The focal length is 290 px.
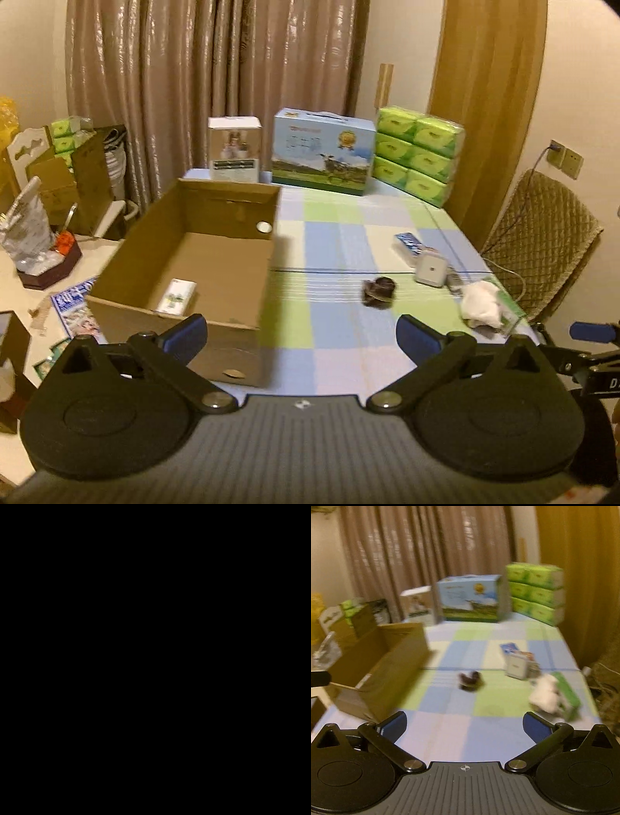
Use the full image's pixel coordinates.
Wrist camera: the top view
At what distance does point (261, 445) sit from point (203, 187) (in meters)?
0.549

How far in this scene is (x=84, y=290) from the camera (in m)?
0.627

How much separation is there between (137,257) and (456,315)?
0.565m

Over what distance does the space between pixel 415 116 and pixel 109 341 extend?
0.895 meters

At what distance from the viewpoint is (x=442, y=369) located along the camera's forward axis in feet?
0.230

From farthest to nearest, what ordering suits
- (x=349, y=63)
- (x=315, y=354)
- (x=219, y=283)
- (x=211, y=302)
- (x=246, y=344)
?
(x=349, y=63) → (x=219, y=283) → (x=211, y=302) → (x=315, y=354) → (x=246, y=344)

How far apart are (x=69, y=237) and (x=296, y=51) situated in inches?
55.11

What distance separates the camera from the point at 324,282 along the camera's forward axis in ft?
1.745

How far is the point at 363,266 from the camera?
57.6cm

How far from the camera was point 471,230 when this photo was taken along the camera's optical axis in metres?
1.118

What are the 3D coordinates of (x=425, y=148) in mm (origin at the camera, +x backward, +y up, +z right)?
(-765, 290, 362)

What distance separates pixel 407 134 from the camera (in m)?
0.784

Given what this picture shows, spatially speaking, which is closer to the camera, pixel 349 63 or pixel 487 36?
pixel 487 36

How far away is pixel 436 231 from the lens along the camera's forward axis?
0.722 m

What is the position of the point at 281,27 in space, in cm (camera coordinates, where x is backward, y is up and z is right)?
(-122.4, 117.1, -10.7)

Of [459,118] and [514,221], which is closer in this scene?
[459,118]

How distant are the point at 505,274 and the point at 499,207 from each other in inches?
12.54

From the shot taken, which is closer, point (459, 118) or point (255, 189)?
point (255, 189)

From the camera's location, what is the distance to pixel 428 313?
0.485 metres

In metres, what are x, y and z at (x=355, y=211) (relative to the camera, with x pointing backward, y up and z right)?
(-0.756, 0.095, 0.142)

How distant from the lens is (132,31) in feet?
3.471

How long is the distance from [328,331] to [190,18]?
1.643 meters

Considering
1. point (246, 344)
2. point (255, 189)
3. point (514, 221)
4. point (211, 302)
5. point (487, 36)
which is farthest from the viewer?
point (514, 221)
